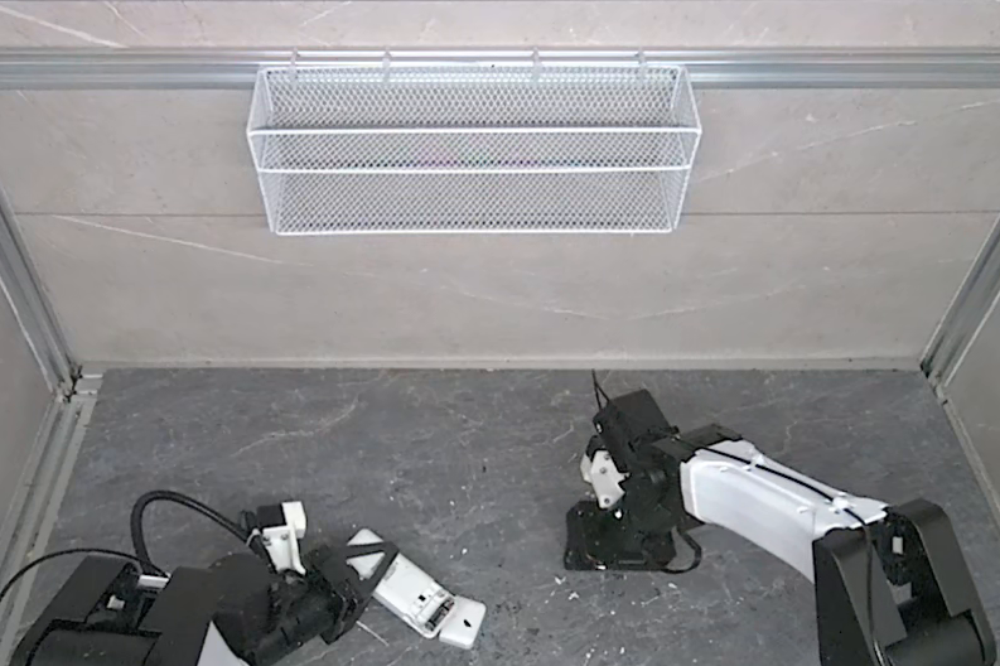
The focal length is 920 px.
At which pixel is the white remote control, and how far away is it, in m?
(410, 589), 0.941 m
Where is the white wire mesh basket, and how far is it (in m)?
(387, 143), 0.977 m
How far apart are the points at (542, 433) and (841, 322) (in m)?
0.433
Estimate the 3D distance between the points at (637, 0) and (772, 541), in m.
0.552
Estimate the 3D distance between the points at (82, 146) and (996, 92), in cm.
98.7
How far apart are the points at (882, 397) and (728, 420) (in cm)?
21.7
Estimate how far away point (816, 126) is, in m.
0.998
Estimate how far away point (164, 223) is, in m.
1.091
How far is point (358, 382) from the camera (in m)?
1.220
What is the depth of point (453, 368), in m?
1.232
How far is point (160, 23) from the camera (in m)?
0.911
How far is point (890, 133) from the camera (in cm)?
100.9
